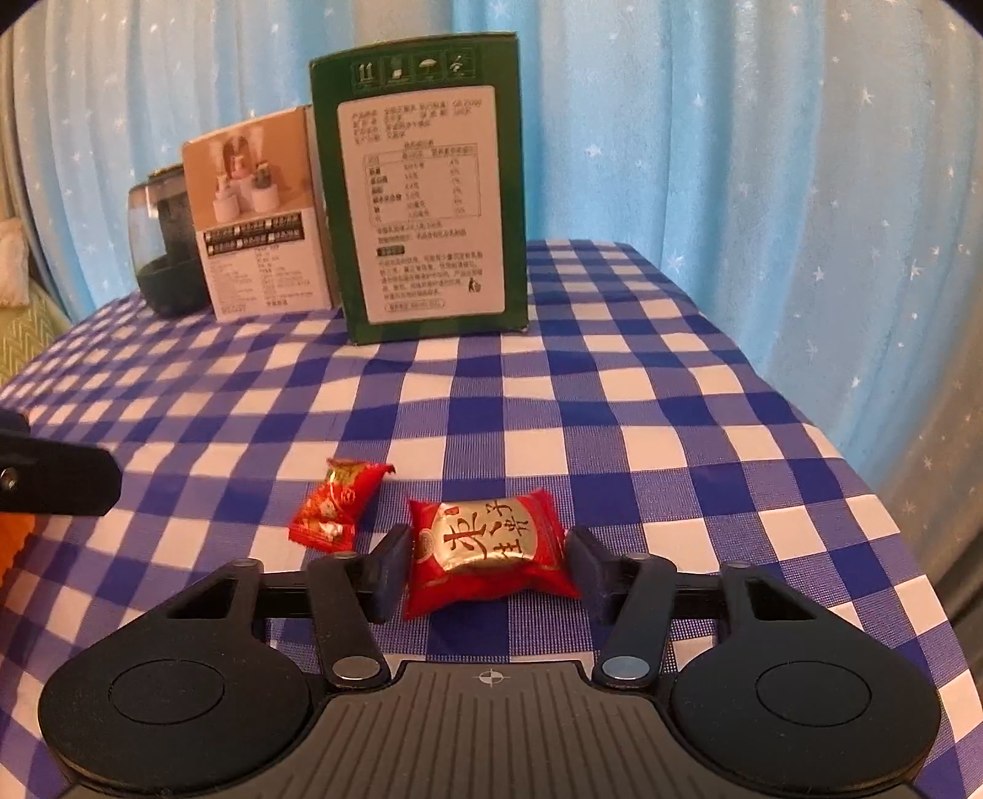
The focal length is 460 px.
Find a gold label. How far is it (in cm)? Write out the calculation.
Pixel: (485, 546)
Opposite edges: (429, 538), (536, 529)
Apparent size = √((536 - 429)² + (538 - 529)²) = 107 px
Physical size ≈ 3.2 cm
Depth = focal length · physical size / apparent size = 460 · 3.2 / 107 = 13.8 cm
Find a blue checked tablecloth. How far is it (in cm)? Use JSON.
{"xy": [614, 393], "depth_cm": 24.5}
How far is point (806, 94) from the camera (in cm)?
34.2
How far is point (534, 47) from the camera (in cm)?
41.1
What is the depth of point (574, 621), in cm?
14.6
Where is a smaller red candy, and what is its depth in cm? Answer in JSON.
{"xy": [338, 503], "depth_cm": 17.6}
